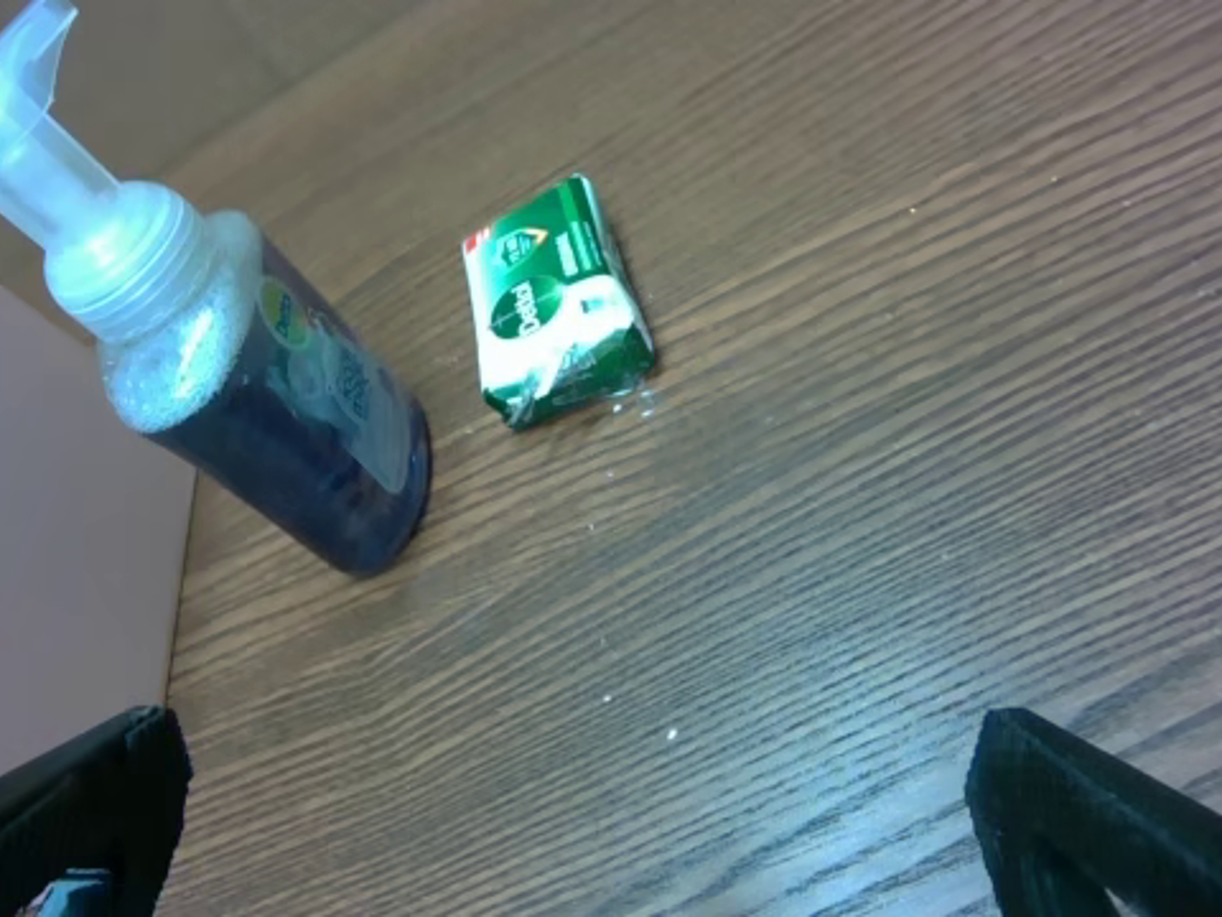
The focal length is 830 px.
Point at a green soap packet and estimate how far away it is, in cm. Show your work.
Position in the image: (563, 342)
Edge pixels: (477, 330), (622, 274)
Size in the image = √((622 - 477)² + (330 - 274)²) = 155 px
Physical size ≈ 5.3 cm
Depth = focal length × physical size / size in the image = 830 × 5.3 / 155 = 28.4 cm
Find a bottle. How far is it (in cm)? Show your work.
Position in the image: (248, 383)
Edge pixels: (103, 377), (262, 238)
Size in the image = √((262 - 103)² + (377 - 238)²) = 211 px
Physical size ≈ 5.8 cm
Depth = focal length × physical size / size in the image = 830 × 5.8 / 211 = 22.8 cm
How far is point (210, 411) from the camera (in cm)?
21.6
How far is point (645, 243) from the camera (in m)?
0.32
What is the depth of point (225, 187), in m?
0.51
